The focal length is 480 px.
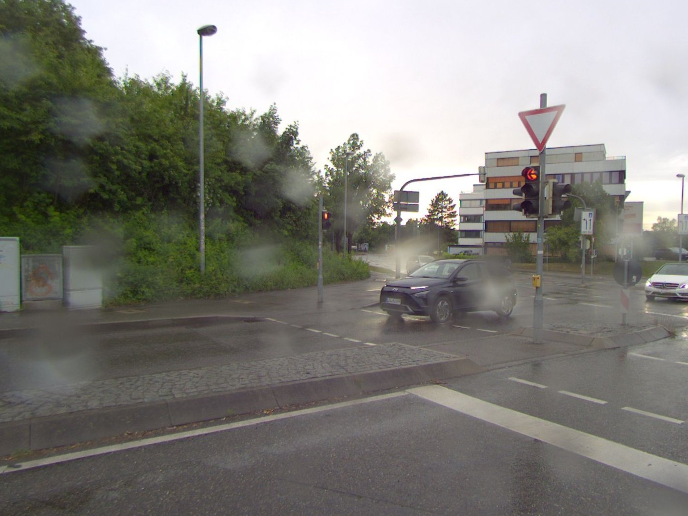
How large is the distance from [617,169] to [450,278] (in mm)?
63306

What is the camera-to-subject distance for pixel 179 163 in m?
17.4

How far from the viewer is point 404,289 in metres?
11.9

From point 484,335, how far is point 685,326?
215 inches

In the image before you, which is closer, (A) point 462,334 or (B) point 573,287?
(A) point 462,334

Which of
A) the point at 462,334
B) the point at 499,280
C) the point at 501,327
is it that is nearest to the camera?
the point at 462,334

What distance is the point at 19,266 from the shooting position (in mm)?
10760

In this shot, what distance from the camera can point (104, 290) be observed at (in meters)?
12.6

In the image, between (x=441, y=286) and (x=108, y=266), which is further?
(x=108, y=266)

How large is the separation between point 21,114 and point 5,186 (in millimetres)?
2219

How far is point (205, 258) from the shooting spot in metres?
15.7

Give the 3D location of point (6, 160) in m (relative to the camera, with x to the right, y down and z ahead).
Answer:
(-8.95, -2.49, 13.03)

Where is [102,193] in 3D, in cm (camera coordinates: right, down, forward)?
(-693, -177, 1403)

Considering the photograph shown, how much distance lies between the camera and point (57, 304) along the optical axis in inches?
440

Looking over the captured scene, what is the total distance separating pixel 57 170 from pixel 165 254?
3820 mm

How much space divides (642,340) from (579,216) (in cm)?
2395

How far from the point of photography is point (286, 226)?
2542 centimetres

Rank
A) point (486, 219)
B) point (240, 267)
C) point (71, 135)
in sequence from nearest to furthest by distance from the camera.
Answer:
point (71, 135) < point (240, 267) < point (486, 219)

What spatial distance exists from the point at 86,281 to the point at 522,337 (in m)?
9.86

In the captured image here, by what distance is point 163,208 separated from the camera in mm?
19097

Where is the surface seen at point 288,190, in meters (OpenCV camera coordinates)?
(-2.76, -3.24, 24.15)

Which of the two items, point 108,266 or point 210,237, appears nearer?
point 108,266

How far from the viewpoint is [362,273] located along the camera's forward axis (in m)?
25.6
